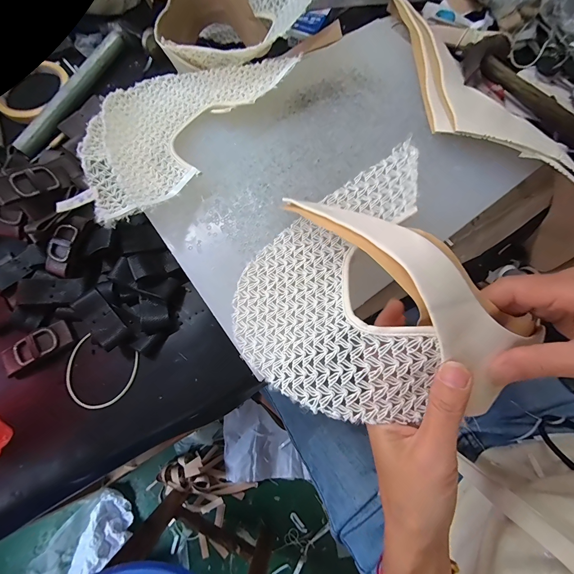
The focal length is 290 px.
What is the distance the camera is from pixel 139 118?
0.316 meters

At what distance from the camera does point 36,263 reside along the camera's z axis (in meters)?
0.298

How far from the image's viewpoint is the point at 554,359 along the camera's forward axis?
0.548 feet

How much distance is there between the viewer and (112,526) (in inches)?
31.30

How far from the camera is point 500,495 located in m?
0.235

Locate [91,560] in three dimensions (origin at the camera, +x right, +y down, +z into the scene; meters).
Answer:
(-0.488, 0.681, 0.732)

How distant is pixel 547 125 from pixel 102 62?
555 millimetres

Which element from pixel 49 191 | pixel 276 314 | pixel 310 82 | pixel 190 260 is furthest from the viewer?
pixel 310 82

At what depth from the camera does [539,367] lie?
0.556 feet

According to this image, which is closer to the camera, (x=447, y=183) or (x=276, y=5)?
(x=447, y=183)

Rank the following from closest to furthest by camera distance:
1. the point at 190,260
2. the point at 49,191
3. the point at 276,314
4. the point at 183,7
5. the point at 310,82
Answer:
the point at 276,314 < the point at 190,260 < the point at 49,191 < the point at 310,82 < the point at 183,7

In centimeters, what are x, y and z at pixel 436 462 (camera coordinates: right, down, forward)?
(8.2, 9.6, 16.1)

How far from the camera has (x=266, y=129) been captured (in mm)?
310

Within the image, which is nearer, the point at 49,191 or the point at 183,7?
the point at 49,191

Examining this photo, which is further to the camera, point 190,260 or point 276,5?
point 276,5

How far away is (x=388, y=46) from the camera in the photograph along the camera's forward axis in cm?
34.8

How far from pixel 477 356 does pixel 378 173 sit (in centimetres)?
15.4

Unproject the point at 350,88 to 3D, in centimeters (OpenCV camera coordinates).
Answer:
(7.0, -22.0, 32.6)

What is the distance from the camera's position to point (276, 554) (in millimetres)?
803

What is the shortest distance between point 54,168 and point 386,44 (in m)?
0.399

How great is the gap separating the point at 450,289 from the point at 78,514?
3.863ft

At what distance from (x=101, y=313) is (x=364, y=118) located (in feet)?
1.082

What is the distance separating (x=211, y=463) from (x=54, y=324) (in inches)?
28.48
